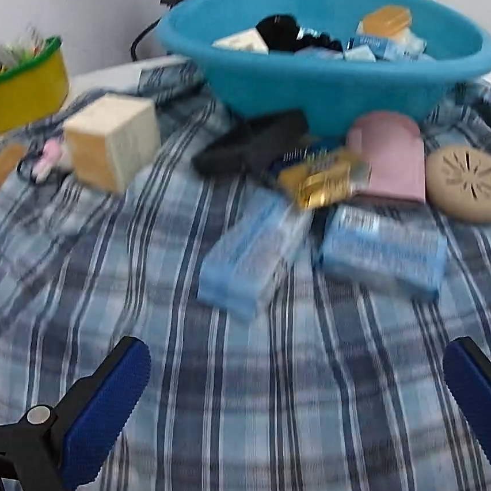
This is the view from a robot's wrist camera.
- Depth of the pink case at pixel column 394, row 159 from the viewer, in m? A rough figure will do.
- 0.25 metres or so.
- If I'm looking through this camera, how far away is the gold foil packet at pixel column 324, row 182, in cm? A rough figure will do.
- I'd estimate 22 centimetres.
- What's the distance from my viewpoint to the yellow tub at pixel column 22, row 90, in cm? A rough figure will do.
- Maybe 31 centimetres.
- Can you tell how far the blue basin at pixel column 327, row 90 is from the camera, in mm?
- That's 233 millimetres.
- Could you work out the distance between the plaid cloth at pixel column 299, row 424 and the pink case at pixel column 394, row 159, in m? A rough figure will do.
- Roughly 0.19 metres.
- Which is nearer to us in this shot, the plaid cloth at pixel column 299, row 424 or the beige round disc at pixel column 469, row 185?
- That would be the plaid cloth.
